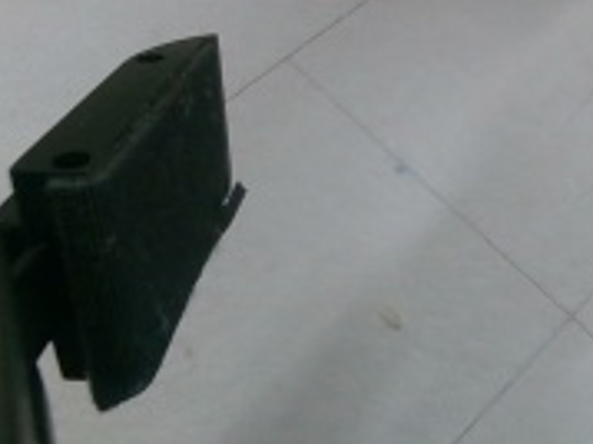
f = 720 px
range delta point (462, 236) minus point (110, 127) - 0.067 m
point (256, 1) depth from viewpoint - 0.190 m
point (256, 1) to point (313, 81) dist - 0.031 m
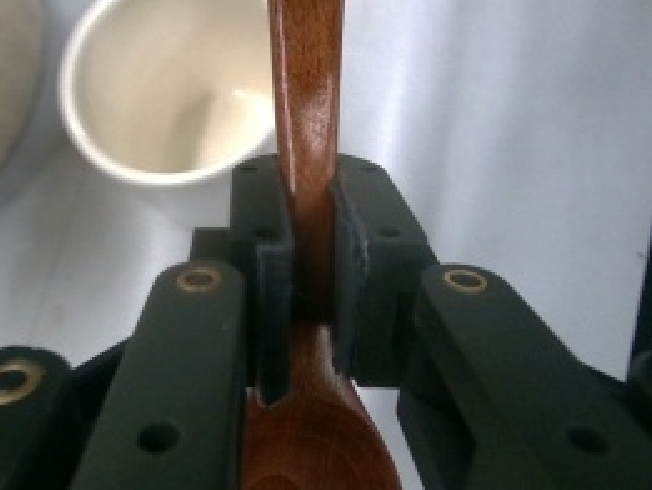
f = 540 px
point (316, 91) depth from viewpoint - 0.086 m
point (6, 186) to point (550, 146) dist - 0.207 m
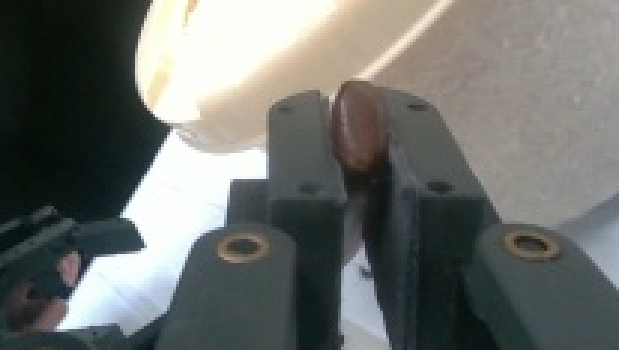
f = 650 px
point (294, 222) depth from viewpoint - 0.081 m
point (13, 52) to point (294, 222) dist - 1.258 m
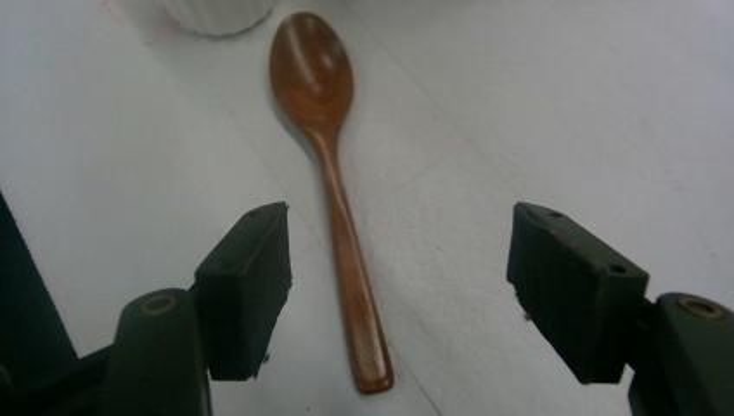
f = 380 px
point (509, 205) depth from viewpoint - 0.183 m
point (475, 56) to point (52, 82) dist - 0.228 m
